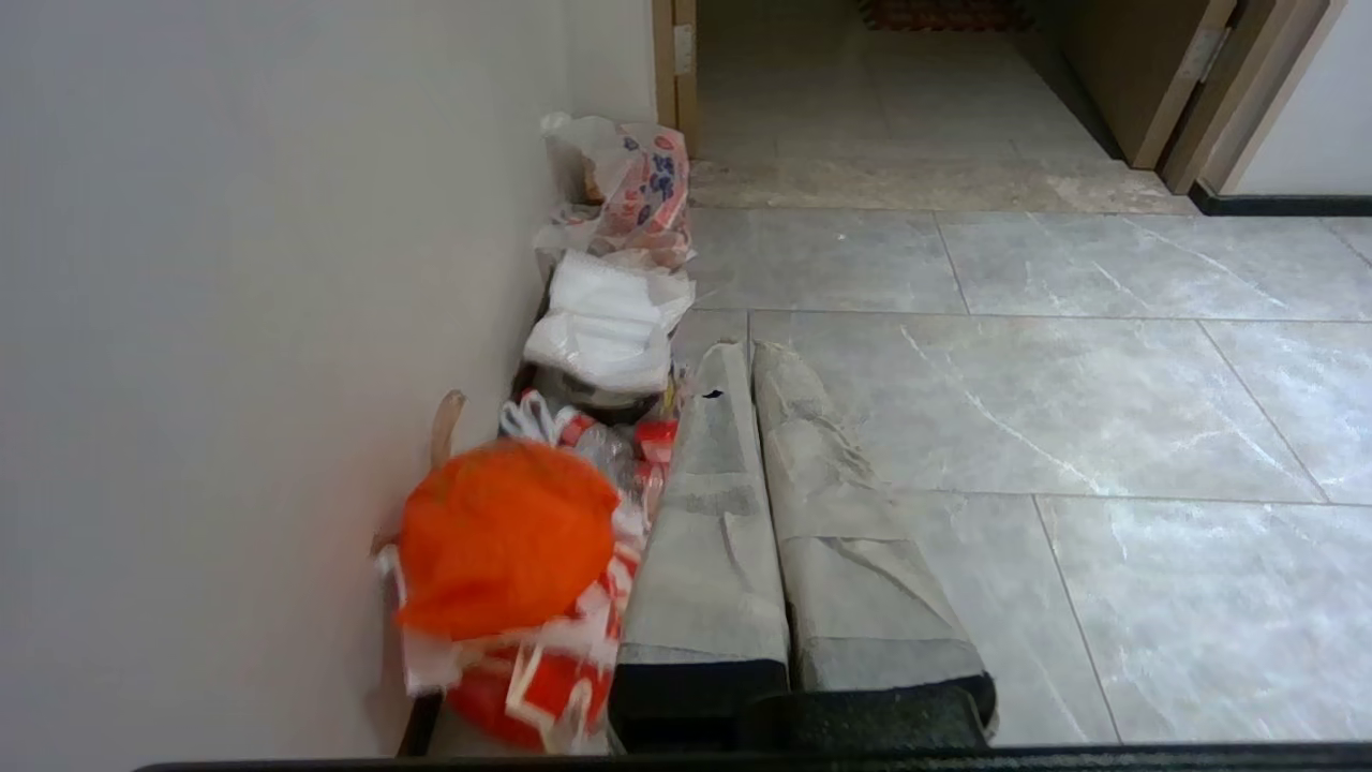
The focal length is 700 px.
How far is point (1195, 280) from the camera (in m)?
1.33
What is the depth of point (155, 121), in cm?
38.5
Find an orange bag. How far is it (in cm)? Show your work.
Location: (507, 539)
Edges: (399, 539), (612, 539)
Span in pixels = 612 - 399 = 213 px
Physical span: about 19.2 cm
Distance = focal length * physical span / span in pixels = 700 * 19.2 / 213 = 63.1 cm
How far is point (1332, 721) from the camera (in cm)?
76.5
